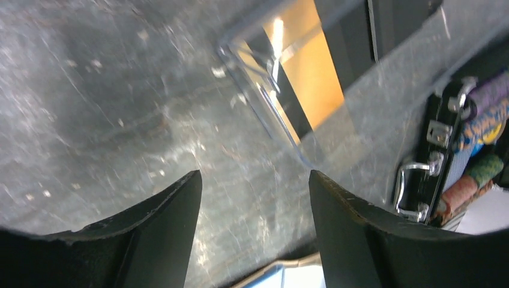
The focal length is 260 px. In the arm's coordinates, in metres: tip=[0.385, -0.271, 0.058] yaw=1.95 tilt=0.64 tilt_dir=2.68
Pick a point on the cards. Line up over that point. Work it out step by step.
Cards: at (312, 78)
Spot straight below the gripper: (224, 145)
Offset right in the image ~ 0.057 m
Offset up in the image ~ 0.046 m
Image right, in the arm's axes = (cos(yaw), sin(yaw)) = (cos(1.95), sin(1.95)) = (-0.370, 0.929)
Image up, in the arm's axes = (-sin(yaw), cos(yaw)) = (-0.929, -0.370)
Move = offset right * image right + offset up * image up = 0.057 * (-0.370, 0.929) + 0.046 * (-0.929, -0.370) = (-0.064, 0.036) m
Target = tip + move = (0.385, -0.271) + (-0.064, 0.036) = (0.321, -0.235) m
Distance to move = sqrt((-0.064)**2 + 0.036**2) = 0.073 m
Lined up already (within 0.02 m)? 0.073 >= 0.02, so no
